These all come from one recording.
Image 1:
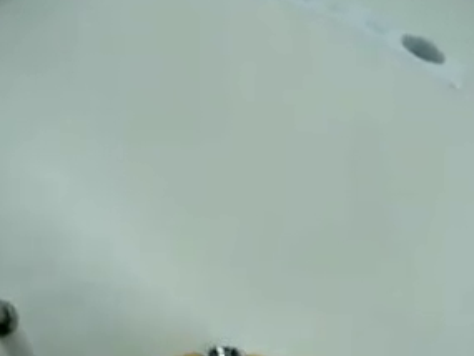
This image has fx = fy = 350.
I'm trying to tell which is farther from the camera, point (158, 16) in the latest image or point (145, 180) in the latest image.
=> Point (158, 16) in the latest image
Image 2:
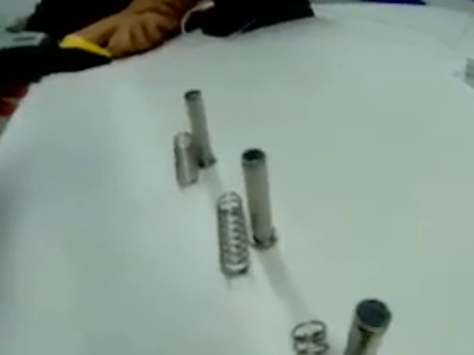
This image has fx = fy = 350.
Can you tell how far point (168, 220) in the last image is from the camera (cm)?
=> 21.6 cm
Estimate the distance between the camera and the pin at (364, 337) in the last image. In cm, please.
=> 8.9 cm
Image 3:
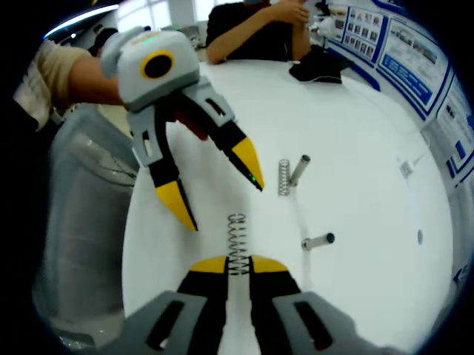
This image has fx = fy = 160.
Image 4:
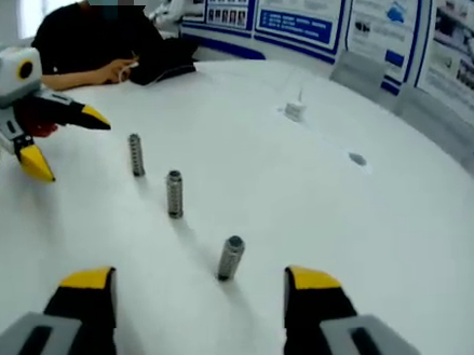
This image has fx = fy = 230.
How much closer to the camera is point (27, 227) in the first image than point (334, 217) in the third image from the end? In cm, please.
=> 5.1 cm
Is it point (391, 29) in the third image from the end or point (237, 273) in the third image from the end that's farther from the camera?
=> Point (391, 29) in the third image from the end
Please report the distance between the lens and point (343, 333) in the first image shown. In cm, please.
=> 12.4 cm
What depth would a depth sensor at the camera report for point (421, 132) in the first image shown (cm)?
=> 19.3 cm
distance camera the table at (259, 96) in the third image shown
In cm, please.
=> 32.1 cm
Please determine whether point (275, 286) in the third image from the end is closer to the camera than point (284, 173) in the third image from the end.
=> Yep
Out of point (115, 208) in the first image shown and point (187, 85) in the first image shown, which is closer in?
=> Point (115, 208) in the first image shown
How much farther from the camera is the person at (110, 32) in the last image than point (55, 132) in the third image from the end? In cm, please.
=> 20.6 cm
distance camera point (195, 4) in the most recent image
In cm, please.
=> 309.7 cm
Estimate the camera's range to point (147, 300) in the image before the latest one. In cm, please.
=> 13.5 cm
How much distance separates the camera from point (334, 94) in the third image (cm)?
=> 35.8 cm
